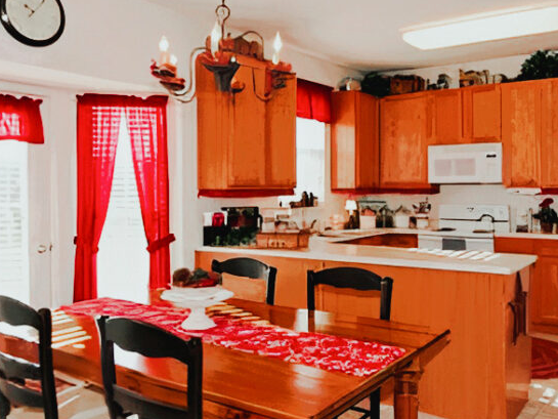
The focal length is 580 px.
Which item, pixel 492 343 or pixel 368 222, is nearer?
pixel 492 343

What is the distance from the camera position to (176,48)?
441 cm

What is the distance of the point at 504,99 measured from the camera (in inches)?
227

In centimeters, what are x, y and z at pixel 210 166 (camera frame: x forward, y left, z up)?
(449, 52, 32)

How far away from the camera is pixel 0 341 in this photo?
7.33ft

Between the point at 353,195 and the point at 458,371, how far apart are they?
11.2 ft

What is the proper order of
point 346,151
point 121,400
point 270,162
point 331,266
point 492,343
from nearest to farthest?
point 121,400, point 492,343, point 331,266, point 270,162, point 346,151

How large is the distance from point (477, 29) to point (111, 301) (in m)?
3.54

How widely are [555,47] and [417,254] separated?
3222 millimetres

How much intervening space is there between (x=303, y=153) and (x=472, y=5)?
2.20 m

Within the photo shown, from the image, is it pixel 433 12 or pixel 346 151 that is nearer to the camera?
pixel 433 12

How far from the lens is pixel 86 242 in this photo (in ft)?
13.8

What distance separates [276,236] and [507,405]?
1.90 m

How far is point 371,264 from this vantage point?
142 inches

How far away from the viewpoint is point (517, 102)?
5676mm

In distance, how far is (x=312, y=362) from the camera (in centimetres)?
202

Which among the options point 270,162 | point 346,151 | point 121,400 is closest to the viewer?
point 121,400

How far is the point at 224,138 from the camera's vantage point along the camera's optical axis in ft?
14.6

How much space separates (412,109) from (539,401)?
3538mm

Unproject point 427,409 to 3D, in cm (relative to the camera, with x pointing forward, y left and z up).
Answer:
(341, -89, -120)

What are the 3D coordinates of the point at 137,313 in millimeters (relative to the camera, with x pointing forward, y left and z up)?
(2760, 675, -501)

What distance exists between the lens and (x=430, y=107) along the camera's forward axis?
6206 millimetres

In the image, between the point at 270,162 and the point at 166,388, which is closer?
the point at 166,388
